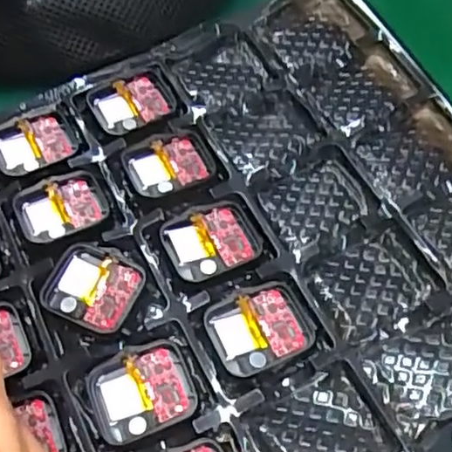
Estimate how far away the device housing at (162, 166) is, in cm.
30.2
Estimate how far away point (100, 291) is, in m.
0.269
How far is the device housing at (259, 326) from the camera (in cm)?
26.3
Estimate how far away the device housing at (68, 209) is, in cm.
29.3
